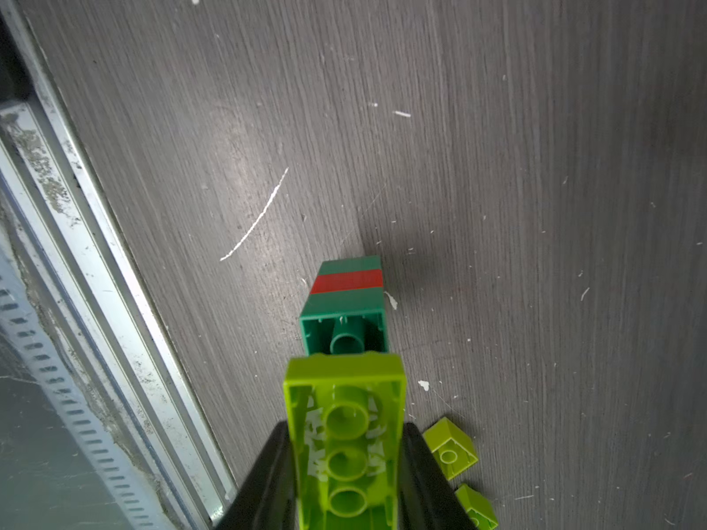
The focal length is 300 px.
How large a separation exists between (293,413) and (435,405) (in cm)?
19.4

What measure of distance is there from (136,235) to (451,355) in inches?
9.53

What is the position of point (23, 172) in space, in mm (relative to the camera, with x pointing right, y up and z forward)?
(-220, 58, 197)

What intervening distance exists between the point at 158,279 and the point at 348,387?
0.199m

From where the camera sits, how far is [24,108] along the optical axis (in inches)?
7.18

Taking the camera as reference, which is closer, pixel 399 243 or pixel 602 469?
pixel 399 243

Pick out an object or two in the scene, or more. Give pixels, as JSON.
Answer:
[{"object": "green red block", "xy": [347, 293]}]

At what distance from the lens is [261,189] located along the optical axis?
0.631 ft

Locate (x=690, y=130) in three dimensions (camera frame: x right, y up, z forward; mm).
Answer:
(192, 71, 170)

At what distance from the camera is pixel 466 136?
176 mm

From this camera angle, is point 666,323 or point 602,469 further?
point 602,469

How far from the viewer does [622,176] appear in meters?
0.179

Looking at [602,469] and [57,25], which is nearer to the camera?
[57,25]

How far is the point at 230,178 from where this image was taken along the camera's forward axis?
0.191m

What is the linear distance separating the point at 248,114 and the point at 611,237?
0.783 feet

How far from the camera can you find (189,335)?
0.762 ft

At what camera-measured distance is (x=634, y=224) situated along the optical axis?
18.8 cm

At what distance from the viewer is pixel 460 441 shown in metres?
0.228
